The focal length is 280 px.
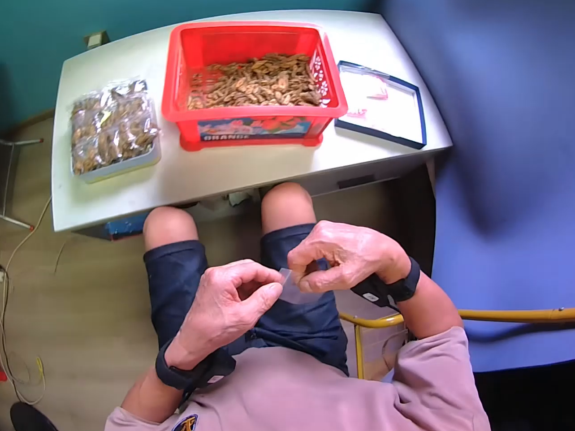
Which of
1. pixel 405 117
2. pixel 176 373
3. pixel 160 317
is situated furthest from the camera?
pixel 405 117

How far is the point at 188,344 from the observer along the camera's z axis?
0.811 feet

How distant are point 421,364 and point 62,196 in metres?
0.68

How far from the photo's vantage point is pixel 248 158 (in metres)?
0.49

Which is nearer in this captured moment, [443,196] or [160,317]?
[160,317]

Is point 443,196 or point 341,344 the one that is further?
point 443,196

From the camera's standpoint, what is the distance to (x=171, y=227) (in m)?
0.43

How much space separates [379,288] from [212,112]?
0.36 metres

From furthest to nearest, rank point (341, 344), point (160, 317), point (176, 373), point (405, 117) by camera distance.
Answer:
point (405, 117), point (341, 344), point (160, 317), point (176, 373)

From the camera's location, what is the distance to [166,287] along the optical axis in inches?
16.71

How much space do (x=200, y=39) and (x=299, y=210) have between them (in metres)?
0.37

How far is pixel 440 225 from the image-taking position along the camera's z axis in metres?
0.63

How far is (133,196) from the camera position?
0.46 metres

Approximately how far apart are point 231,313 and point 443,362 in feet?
0.88

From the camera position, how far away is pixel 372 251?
282 mm

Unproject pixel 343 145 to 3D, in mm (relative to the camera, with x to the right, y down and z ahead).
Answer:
(116, -141, 544)

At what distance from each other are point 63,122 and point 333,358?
74.2 cm

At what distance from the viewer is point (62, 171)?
0.42 metres

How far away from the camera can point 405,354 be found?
32.5cm

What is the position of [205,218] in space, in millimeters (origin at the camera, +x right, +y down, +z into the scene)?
(-229, 8, 749)

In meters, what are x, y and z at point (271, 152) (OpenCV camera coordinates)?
(-0.028, -0.118, 0.507)

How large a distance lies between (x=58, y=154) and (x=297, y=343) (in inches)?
24.52

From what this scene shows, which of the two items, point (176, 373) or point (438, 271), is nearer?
point (176, 373)
